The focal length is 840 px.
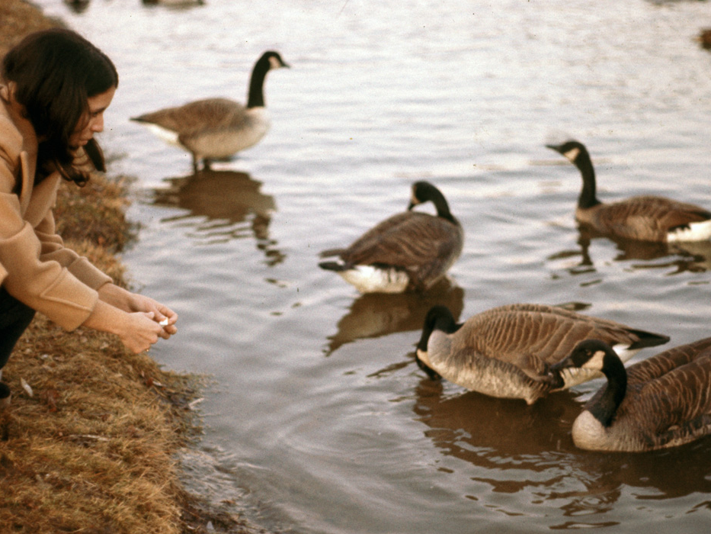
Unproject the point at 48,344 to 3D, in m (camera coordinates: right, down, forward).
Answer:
(-2.21, 0.56, 6.05)

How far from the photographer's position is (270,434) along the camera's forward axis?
20.5 ft

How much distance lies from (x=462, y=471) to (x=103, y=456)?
2.46 meters

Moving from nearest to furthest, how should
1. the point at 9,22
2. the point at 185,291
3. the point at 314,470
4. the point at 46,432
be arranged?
the point at 46,432
the point at 314,470
the point at 185,291
the point at 9,22

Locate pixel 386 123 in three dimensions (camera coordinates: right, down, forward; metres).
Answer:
(0.54, -2.47, 14.63)

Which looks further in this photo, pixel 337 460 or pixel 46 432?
pixel 337 460

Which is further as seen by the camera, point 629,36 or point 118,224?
point 629,36

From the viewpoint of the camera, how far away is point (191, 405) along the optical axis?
6.52 meters

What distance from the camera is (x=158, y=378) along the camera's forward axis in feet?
21.8

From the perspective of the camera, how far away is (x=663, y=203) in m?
10.2

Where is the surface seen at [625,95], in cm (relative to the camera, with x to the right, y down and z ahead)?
(493, -313, 1546)

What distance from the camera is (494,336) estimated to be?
277 inches

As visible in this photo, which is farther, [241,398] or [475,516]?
[241,398]

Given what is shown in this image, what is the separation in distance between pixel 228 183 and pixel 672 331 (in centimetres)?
720

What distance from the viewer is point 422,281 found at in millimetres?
8950

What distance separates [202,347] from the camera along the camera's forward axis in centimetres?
765

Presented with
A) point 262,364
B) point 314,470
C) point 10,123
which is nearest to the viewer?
point 10,123

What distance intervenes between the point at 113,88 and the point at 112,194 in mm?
7502

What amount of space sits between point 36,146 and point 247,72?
15718mm

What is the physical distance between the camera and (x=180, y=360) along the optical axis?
291 inches

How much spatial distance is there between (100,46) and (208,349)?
17160mm

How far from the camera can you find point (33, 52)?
3692 mm

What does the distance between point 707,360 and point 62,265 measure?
467cm
